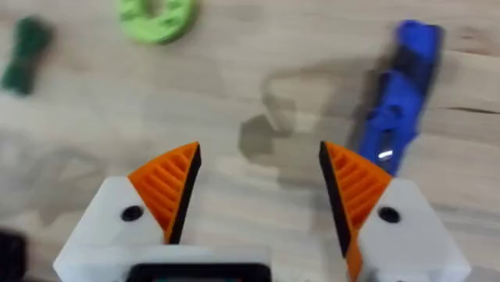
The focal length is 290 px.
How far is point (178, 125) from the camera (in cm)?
37.0
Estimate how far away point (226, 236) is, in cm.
38.4
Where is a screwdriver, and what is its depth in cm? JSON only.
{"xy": [398, 102], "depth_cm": 29.1}
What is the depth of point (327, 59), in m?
0.33
